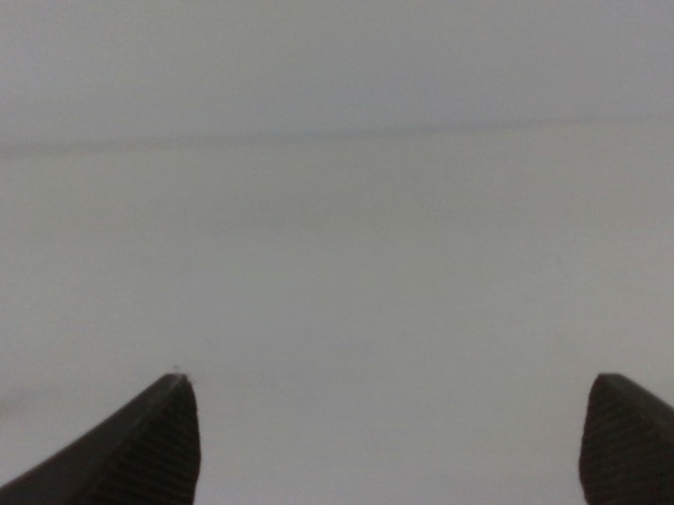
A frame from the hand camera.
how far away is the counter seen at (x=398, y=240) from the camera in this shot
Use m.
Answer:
Approx. 0.466 m
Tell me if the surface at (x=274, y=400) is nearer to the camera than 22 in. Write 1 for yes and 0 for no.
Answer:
1
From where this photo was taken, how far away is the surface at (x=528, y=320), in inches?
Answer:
Approx. 14.7 in
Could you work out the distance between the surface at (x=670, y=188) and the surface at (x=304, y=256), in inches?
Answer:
Approx. 11.2 in
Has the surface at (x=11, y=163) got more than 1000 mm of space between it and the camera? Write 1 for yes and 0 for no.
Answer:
0
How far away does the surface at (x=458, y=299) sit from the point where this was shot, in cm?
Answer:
Approx. 39.9 cm
